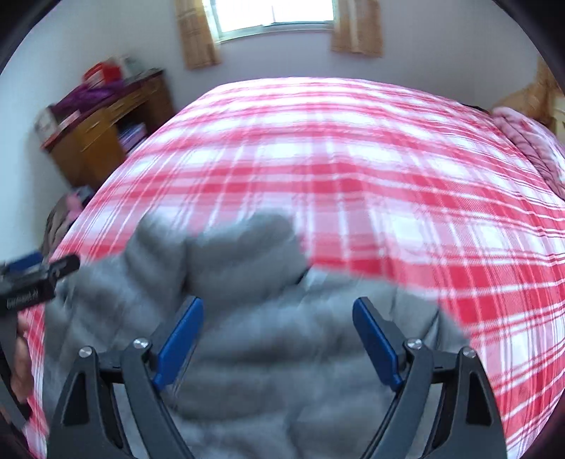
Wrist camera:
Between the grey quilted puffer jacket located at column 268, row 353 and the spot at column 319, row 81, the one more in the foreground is the grey quilted puffer jacket located at column 268, row 353.
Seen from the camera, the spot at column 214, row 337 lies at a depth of sixteen centimetres.
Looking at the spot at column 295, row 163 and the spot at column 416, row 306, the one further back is the spot at column 295, row 163.
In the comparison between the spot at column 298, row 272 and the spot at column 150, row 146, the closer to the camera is the spot at column 298, row 272.
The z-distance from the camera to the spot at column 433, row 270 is nineteen centimetres.
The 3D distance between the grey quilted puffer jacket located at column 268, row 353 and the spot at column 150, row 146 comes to sixty centimetres.
